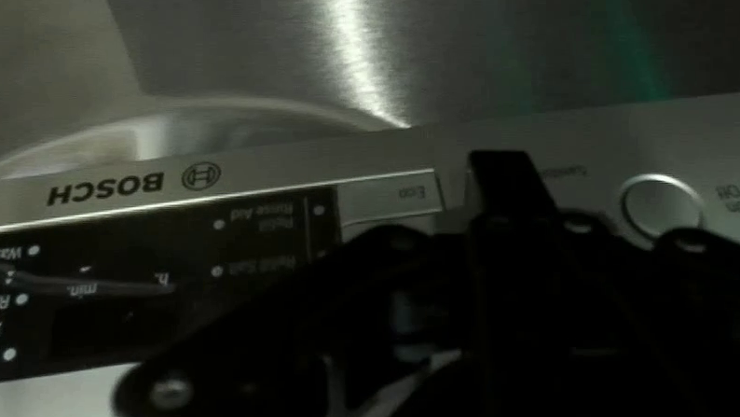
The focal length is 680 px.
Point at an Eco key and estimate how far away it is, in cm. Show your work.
Position in the image: (390, 195)
Endpoints: (339, 204), (439, 190)
Apparent size = √((439 − 339)² + (204 − 190)²) = 101 px
True size ≈ 2.9 cm
Depth = focal length × true size ÷ apparent size = 680 × 2.9 ÷ 101 = 19.5 cm
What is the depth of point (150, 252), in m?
0.188
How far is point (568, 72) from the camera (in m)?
0.259
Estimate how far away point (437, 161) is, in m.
0.203
